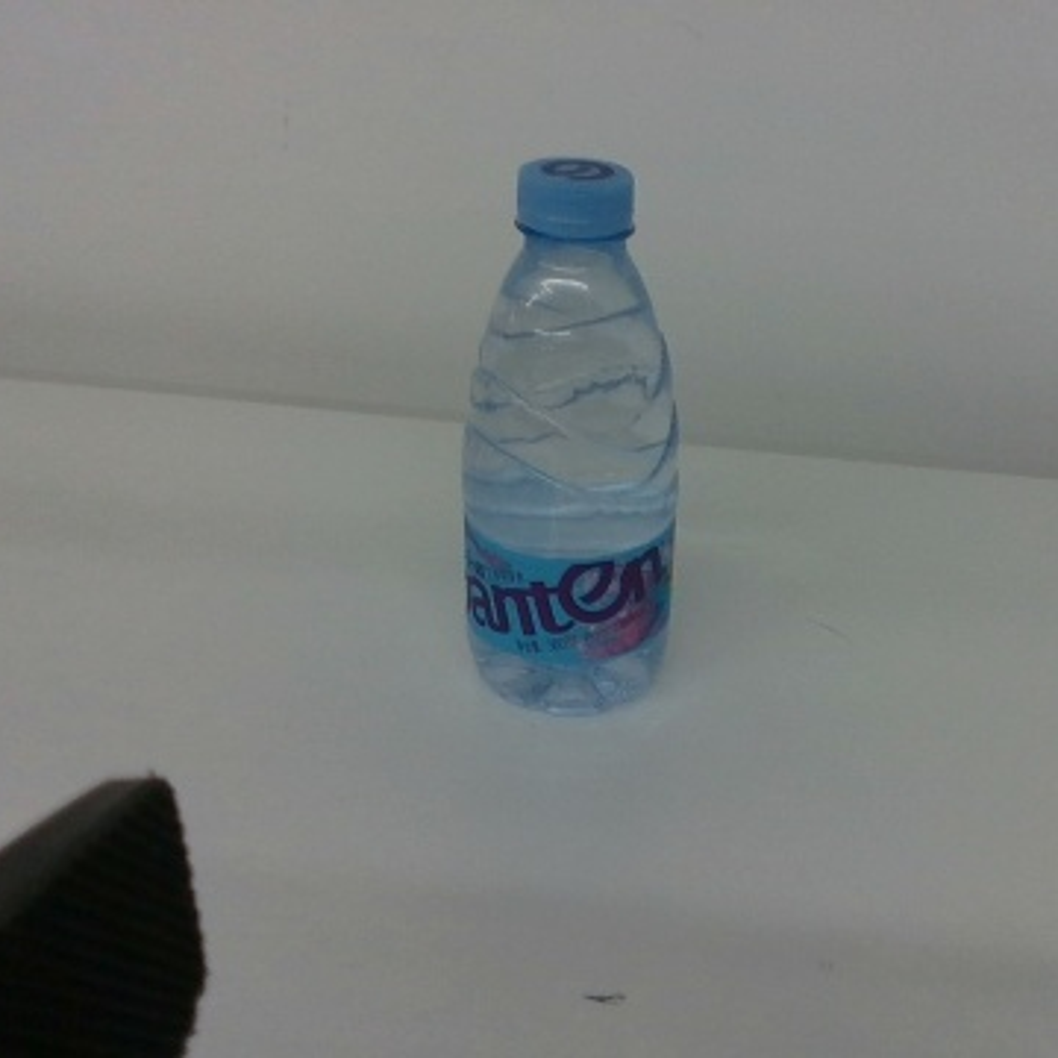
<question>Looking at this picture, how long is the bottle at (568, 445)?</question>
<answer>163 mm</answer>
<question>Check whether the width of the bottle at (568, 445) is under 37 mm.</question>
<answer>no</answer>
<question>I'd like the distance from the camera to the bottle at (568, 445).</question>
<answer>358 mm</answer>
